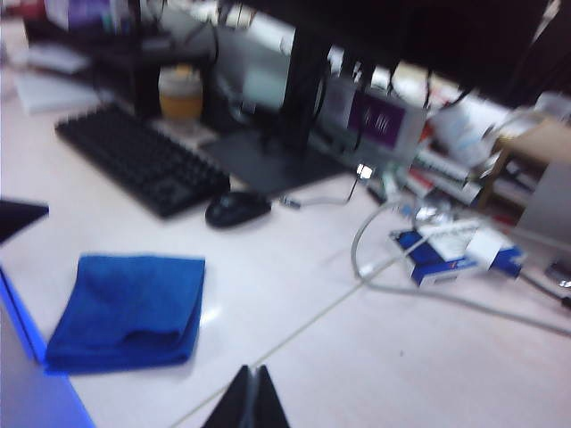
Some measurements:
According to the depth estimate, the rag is 45 centimeters from the camera.
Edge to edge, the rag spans 15 centimeters.
